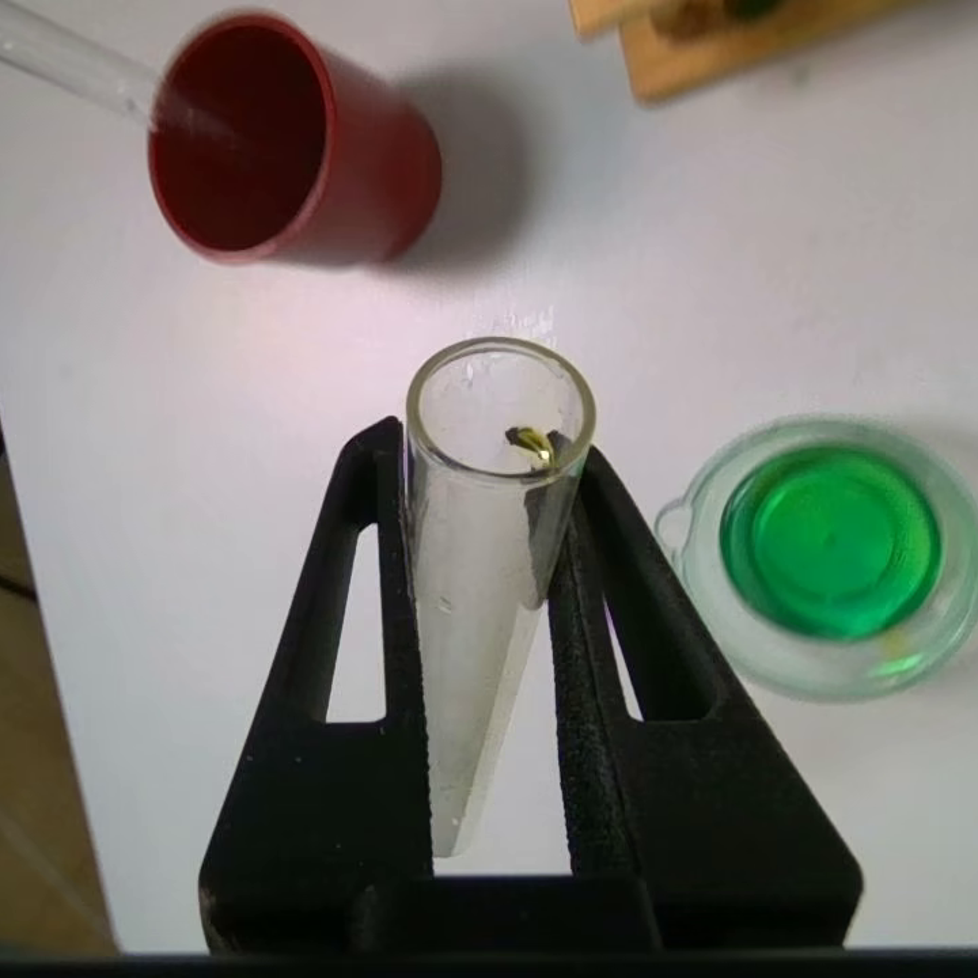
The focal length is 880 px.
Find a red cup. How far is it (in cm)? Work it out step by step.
Position in the image: (295, 165)
Opposite edges: (151, 136), (435, 141)
Size in pixels = √((435 - 151)² + (141 - 136)²) = 284 px
Real size ≈ 10.9 cm
Distance = focal length × real size / size in pixels = 880 × 10.9 / 284 = 33.8 cm
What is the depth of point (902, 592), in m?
0.295
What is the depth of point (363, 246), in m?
0.331
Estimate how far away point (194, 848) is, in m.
0.483
